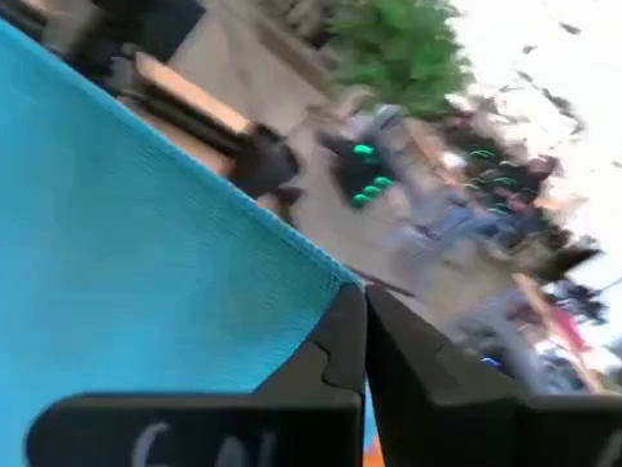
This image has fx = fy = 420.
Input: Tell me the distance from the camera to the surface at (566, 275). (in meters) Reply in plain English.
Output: The range from the camera to the surface at (566, 275) is 3.30 m.
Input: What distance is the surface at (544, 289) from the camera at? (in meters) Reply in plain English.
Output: Seen from the camera, the surface at (544, 289) lies at a depth of 3.31 m.
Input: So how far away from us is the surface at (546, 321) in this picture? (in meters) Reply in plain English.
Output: From where the picture was taken, the surface at (546, 321) is about 2.93 m away.
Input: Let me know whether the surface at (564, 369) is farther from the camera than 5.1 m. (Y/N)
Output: N
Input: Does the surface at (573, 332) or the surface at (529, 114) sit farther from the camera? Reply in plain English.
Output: Checking the surface at (573, 332) against the surface at (529, 114), the farther from the camera turns out to be the surface at (529, 114).
